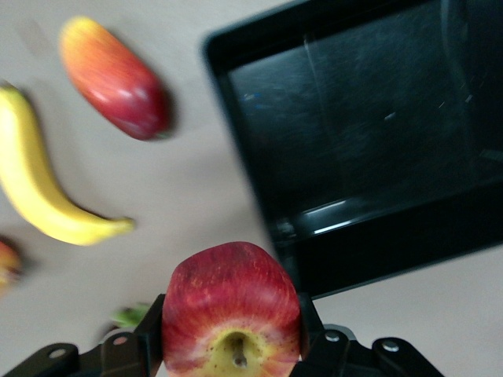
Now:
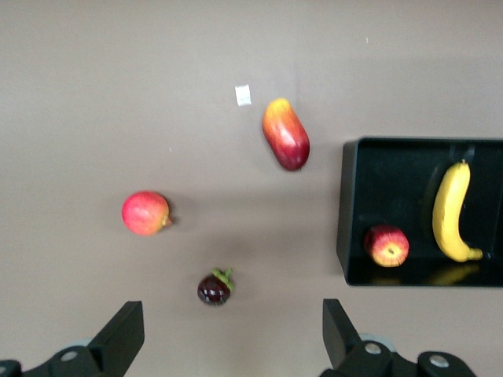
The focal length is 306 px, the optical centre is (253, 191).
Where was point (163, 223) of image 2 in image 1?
[3, 280]
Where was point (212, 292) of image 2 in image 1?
hidden
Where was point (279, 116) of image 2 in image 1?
[78, 52]
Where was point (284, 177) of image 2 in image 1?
[159, 150]
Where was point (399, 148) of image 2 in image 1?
[327, 40]
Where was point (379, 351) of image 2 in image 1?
on the gripper
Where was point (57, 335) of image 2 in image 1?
out of view
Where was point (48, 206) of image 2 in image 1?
out of view
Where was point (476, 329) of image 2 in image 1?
out of view
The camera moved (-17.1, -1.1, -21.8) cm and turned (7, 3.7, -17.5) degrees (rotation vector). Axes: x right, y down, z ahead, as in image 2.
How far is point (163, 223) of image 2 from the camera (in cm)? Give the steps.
Match in image 1: (3, 280)
Lens distortion: small
Without the rotation = (3, 280) rotated by (-7, -3.7, 17.5) degrees = (-63, 237)
Parallax in x = -63 - 163 = -226 px
Pixels from centre = -63 - 253 = -316 px
Depth = (focal length * move right - pixels from centre * move ahead) / parallax = (306 * (-17.1) - (-316) * (-21.8)) / (-226) = (-5232.6 - 6888.8) / (-226) = -12121.4 / (-226) = 53.6 cm
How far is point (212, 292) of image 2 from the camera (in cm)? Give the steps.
Match in image 1: hidden, so can't triangulate
Estimated depth ≈ 54.5 cm
